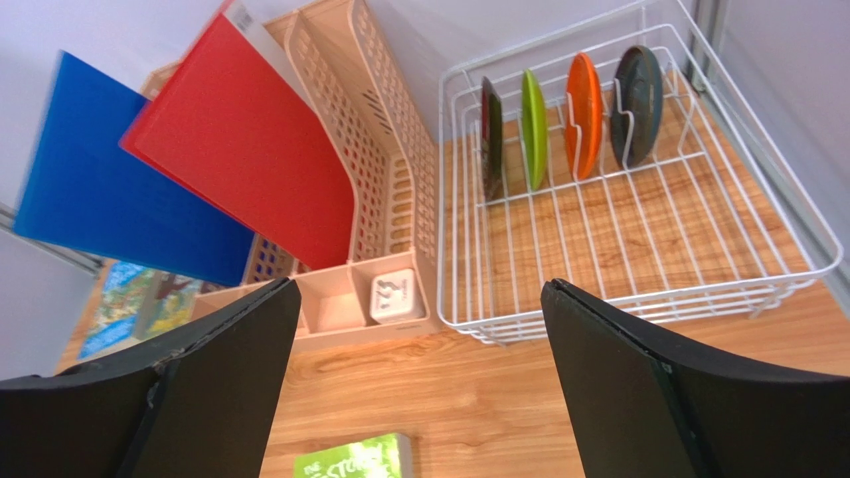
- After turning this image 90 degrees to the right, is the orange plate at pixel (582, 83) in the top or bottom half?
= bottom
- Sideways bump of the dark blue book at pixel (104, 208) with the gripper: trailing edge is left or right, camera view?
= right
